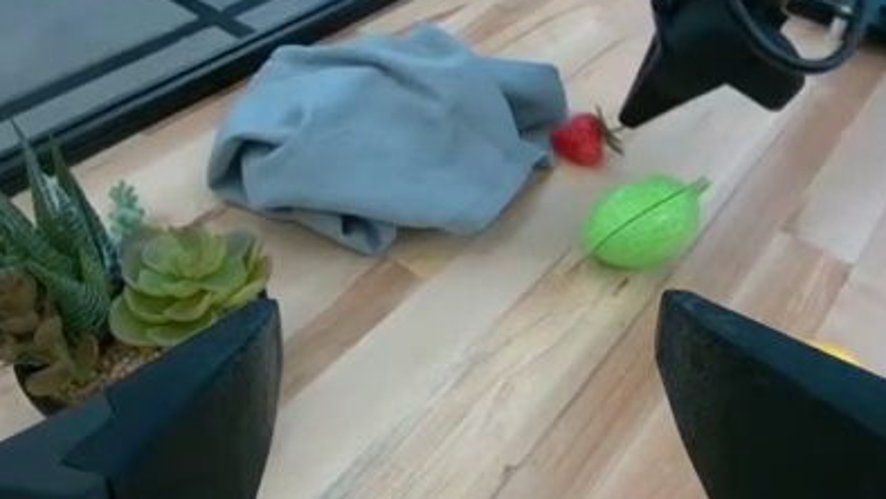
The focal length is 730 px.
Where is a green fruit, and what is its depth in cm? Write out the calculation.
Location: (644, 223)
Edge pixels: (588, 222), (698, 222)
Apparent span = 698 - 588 = 110 px
Real span: about 5.8 cm
Distance = focal length * real span / apparent span = 730 * 5.8 / 110 = 38.5 cm
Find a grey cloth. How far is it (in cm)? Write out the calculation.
Location: (383, 135)
Edge pixels: (249, 89), (524, 181)
Apparent span = sqrt((524 - 249)^2 + (181 - 89)^2) = 290 px
Real span: about 18.1 cm
Distance = focal length * real span / apparent span = 730 * 18.1 / 290 = 45.6 cm
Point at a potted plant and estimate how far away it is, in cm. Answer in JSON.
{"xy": [79, 295], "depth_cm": 26.7}
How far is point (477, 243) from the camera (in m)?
0.43
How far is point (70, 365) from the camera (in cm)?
26.6
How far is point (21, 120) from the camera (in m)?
1.92
